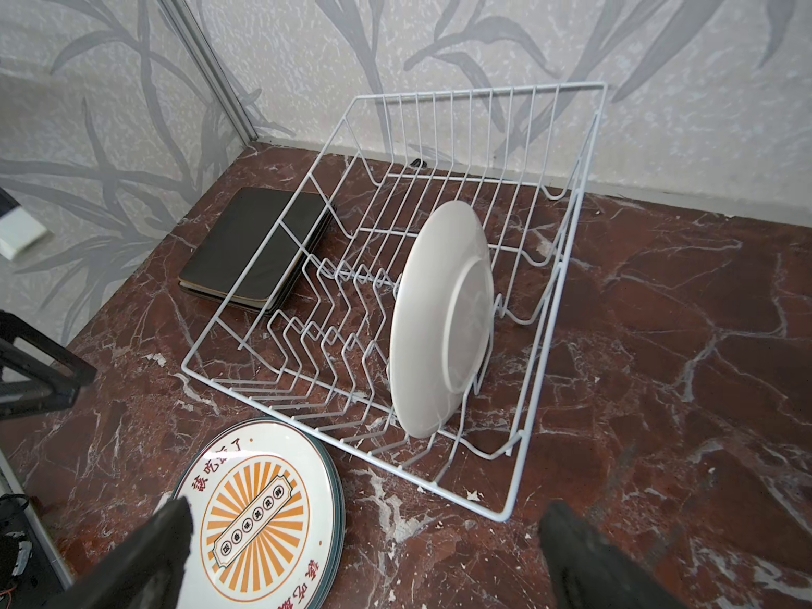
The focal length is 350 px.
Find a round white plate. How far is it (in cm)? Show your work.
Location: (444, 320)
Opposite edges: (418, 437), (467, 204)
Span in the image = √((467 - 418)² + (437 - 204)²) = 238 px
Actual span ≈ 17.8 cm
Depth = focal length · actual span / span in the image = 350 · 17.8 / 238 = 26.2 cm
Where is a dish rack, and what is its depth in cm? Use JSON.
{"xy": [496, 148], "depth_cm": 54.0}
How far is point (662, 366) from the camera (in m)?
0.345
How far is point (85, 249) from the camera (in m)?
0.674
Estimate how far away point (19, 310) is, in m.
0.622
